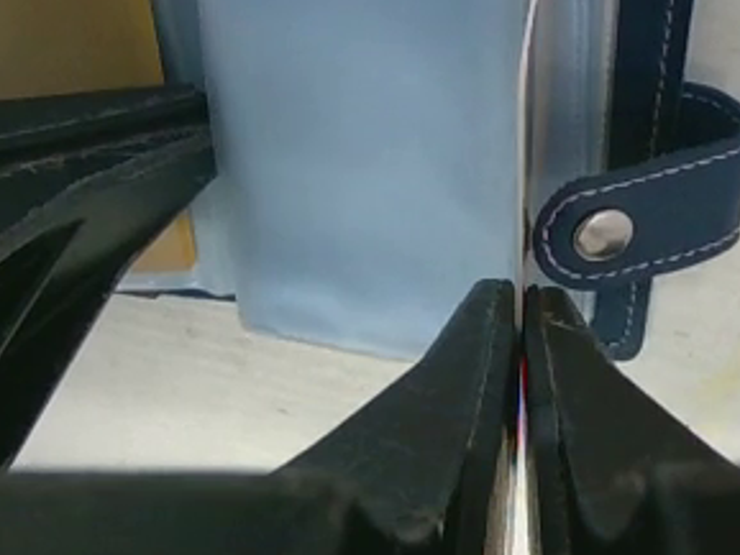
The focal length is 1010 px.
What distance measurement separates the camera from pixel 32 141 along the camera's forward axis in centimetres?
15.3

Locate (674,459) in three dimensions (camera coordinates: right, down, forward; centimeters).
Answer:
(2.5, 1.5, 8.1)

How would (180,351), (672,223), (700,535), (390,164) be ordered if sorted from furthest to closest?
(180,351), (390,164), (672,223), (700,535)

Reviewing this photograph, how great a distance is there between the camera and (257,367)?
0.765ft

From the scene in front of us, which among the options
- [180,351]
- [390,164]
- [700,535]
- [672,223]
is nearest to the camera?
[700,535]

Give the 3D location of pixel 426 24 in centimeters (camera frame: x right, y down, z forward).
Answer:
(0.9, -3.9, 15.4)

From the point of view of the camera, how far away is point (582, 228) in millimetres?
145

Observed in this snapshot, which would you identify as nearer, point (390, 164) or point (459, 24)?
point (459, 24)

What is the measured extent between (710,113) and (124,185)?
9.4 centimetres

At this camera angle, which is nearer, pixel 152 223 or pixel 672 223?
pixel 672 223

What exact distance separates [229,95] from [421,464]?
10.7cm

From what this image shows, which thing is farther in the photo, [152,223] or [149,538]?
[152,223]

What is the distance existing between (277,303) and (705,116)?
88mm

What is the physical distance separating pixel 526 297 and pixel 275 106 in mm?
59

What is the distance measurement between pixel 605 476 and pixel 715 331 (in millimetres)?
124

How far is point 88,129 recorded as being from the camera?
161mm

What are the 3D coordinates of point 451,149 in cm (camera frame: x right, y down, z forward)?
(1.4, -2.1, 16.6)

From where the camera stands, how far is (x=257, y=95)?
0.173 metres

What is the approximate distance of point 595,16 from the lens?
15.0 cm

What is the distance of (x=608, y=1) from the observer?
0.149 metres

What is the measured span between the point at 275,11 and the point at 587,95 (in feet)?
0.170

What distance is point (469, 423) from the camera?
3.63 inches

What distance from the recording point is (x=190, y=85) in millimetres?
180
